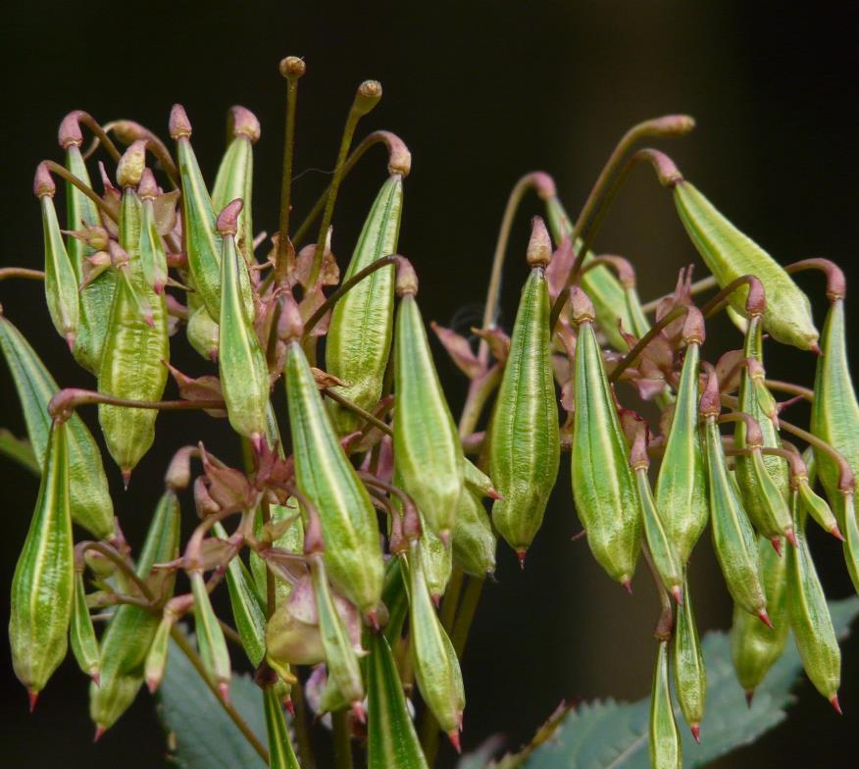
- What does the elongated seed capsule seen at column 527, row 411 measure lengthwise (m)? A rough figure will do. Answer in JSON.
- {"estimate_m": 0.03}
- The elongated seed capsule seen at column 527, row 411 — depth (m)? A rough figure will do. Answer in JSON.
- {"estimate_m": 0.15}
